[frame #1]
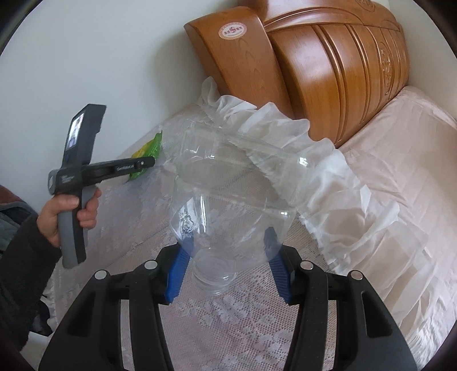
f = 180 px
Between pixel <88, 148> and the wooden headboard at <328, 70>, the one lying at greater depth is the wooden headboard at <328, 70>.
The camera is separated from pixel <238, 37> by 9.5 inches.
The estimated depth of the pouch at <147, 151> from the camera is 11.2 inches.
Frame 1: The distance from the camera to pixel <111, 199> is 11.6 inches.
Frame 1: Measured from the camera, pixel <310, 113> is 14.4 inches away.
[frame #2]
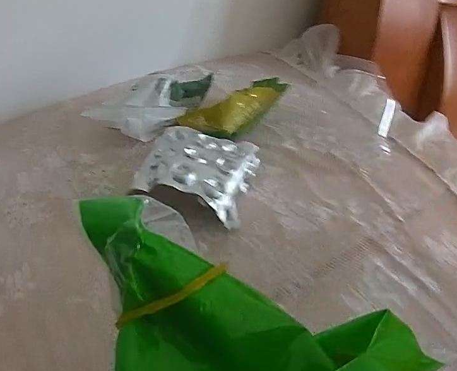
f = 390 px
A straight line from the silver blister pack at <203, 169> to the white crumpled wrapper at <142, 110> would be 3.4 inches long.
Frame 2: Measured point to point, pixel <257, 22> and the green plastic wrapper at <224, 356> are 17.4 inches apart.
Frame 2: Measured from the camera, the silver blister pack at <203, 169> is 10.1 inches away.
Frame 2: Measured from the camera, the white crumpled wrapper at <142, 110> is 11.9 inches away.
